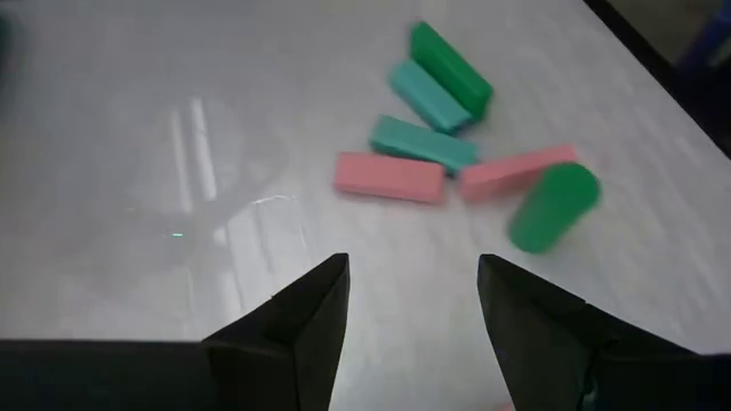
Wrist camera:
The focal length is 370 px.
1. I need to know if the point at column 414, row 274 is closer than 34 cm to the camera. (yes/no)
yes
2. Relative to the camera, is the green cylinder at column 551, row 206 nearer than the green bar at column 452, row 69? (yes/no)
yes
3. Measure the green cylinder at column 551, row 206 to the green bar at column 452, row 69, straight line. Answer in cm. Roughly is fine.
About 13 cm.
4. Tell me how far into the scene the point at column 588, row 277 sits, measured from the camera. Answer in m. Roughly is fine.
It's roughly 0.23 m from the lens.
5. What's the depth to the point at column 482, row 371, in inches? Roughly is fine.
Estimated at 8 in.
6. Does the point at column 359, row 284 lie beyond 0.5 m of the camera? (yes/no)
no
